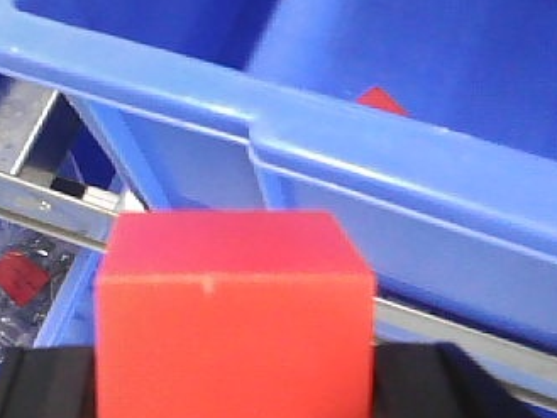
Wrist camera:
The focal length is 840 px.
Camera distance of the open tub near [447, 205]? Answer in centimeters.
Roughly 24.1 cm from the viewpoint.
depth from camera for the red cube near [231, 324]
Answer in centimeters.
It's 10.0 cm away.
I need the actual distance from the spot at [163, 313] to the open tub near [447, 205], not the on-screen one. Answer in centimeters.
Roughly 15.6 cm in a straight line.
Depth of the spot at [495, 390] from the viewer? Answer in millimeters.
Depth: 99 mm.
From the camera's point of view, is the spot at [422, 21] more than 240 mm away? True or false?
True.
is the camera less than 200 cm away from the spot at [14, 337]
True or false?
True.
